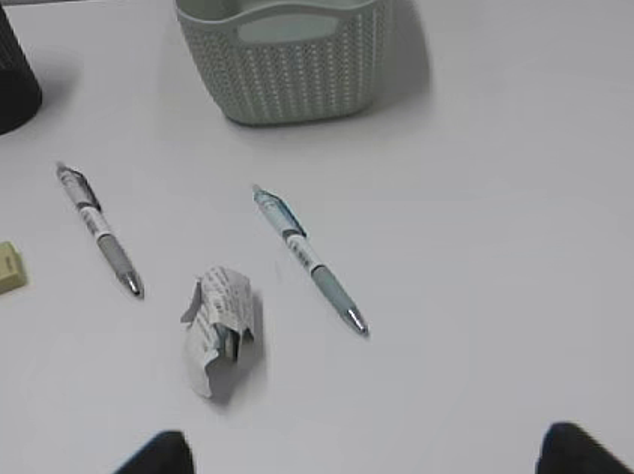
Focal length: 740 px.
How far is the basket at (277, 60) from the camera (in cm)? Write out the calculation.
Real size ≈ 12.9 cm
Edges: (194, 60), (385, 60)
Size in pixels = 385 − 194 = 191 px
Depth = focal length × real size / size in pixels = 740 × 12.9 / 191 = 50.0 cm
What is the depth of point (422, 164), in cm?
50.7
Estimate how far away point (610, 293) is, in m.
0.430
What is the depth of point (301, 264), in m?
0.456
